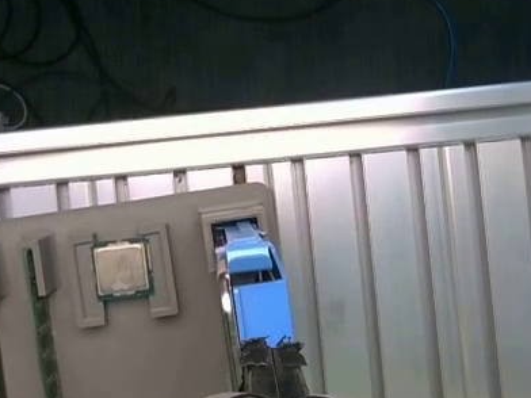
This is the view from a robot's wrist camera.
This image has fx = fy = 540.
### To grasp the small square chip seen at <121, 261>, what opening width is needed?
3.5 centimetres

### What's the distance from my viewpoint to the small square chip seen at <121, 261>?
33.9 centimetres

